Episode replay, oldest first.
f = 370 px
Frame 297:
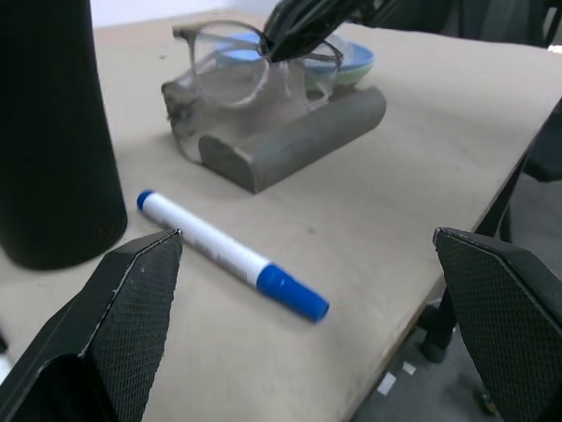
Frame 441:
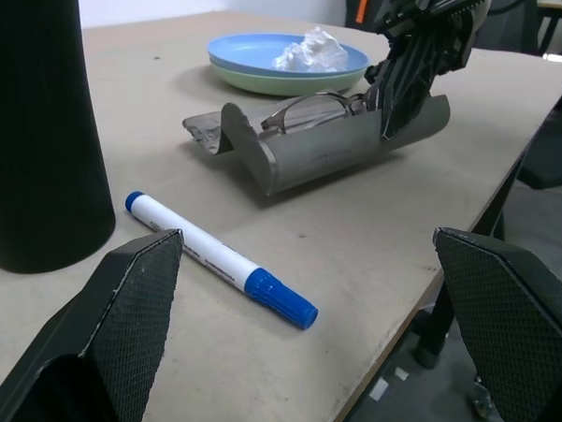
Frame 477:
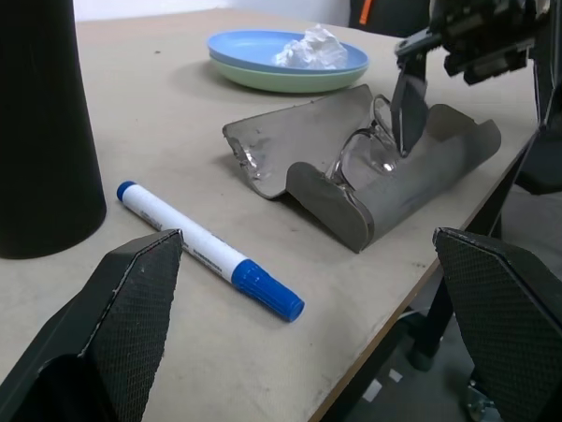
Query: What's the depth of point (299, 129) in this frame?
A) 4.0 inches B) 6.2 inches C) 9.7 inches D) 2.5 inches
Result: C) 9.7 inches
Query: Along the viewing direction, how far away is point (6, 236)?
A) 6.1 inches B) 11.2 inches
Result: A) 6.1 inches
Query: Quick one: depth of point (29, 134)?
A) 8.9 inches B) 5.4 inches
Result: B) 5.4 inches
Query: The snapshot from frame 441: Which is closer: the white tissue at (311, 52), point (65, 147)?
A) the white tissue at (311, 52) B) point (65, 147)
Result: B) point (65, 147)
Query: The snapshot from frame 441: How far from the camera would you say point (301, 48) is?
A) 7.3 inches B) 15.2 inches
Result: B) 15.2 inches
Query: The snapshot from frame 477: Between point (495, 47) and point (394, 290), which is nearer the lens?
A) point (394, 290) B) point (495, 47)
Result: A) point (394, 290)
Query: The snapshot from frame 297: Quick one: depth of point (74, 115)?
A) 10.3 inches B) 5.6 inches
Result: B) 5.6 inches
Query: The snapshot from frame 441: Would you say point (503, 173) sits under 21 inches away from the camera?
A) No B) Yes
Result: B) Yes
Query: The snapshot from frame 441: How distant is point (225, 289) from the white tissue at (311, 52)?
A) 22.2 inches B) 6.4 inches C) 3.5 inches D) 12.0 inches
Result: D) 12.0 inches
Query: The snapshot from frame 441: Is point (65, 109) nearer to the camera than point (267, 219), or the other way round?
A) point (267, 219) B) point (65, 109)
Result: B) point (65, 109)
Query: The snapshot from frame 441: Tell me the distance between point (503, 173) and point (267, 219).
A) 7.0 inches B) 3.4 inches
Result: A) 7.0 inches
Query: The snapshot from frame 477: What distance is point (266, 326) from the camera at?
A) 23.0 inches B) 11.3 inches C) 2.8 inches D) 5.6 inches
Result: D) 5.6 inches
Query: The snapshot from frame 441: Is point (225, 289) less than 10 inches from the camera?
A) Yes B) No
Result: A) Yes
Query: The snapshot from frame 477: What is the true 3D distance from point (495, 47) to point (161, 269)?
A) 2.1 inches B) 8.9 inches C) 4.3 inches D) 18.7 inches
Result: B) 8.9 inches
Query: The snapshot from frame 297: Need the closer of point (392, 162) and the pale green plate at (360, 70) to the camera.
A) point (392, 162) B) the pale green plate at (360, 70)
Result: A) point (392, 162)
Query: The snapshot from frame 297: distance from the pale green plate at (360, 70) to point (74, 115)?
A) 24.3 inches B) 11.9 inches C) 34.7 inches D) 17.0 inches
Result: B) 11.9 inches
